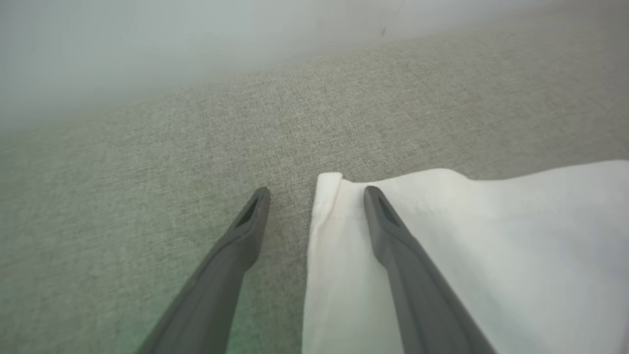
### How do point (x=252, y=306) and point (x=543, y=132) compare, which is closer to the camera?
point (x=252, y=306)

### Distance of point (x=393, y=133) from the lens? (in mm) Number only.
121

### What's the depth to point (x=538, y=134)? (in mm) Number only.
126

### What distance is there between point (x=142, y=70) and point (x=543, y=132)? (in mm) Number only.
355

